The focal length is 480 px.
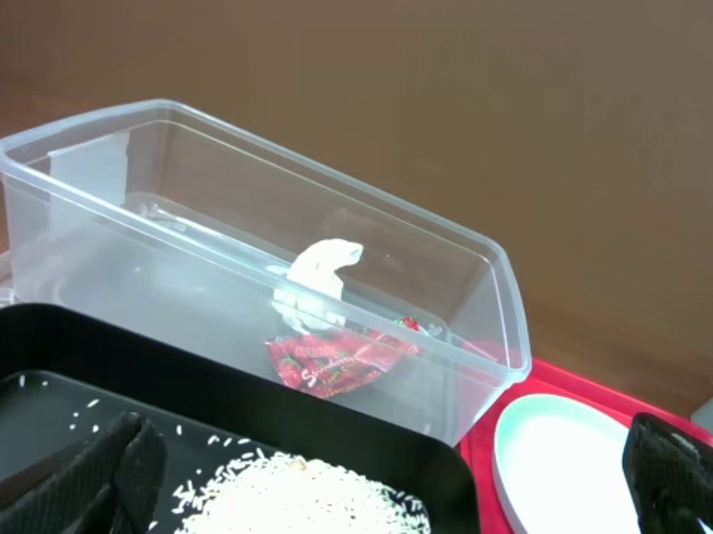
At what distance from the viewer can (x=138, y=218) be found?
0.25m

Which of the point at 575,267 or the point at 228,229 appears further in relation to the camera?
the point at 575,267

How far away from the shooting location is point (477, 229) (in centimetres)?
60.6

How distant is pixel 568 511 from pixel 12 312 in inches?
14.02

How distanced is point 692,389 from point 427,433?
17.88 inches

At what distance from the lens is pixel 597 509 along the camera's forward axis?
1.080 feet

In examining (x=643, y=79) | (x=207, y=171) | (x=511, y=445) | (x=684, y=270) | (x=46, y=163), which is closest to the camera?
(x=46, y=163)

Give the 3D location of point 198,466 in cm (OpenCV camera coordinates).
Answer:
(-8.3, 10.6, 26.2)

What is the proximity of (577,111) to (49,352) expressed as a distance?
0.53 meters

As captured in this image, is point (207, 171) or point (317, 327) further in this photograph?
point (207, 171)

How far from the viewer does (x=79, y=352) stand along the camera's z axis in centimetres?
27.4

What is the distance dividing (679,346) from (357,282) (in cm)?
49.6

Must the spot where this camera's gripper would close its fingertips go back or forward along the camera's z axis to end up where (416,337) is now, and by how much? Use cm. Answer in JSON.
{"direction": "forward", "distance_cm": 15.9}

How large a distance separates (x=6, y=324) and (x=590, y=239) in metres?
0.58

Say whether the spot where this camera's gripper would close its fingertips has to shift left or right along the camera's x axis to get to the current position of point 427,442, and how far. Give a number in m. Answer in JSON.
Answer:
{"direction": "right", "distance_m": 0.035}

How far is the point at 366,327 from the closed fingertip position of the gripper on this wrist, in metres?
0.16

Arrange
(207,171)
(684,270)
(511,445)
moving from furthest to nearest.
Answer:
(684,270), (207,171), (511,445)

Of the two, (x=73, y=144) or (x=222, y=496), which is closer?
(x=222, y=496)

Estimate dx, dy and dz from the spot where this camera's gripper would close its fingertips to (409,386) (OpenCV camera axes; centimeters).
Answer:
(2.4, 3.4, 18.0)

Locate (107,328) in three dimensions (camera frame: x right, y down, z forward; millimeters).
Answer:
(-132, 33, 267)

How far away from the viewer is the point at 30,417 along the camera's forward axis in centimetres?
25.5

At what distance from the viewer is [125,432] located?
87 mm

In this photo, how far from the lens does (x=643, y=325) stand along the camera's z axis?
632 mm

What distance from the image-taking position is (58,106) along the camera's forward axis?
1.853 feet

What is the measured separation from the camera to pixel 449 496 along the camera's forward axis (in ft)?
0.90

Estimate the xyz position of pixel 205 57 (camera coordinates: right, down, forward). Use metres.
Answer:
(-0.170, -0.239, 0.561)

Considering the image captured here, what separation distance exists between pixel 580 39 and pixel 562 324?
32.3 centimetres
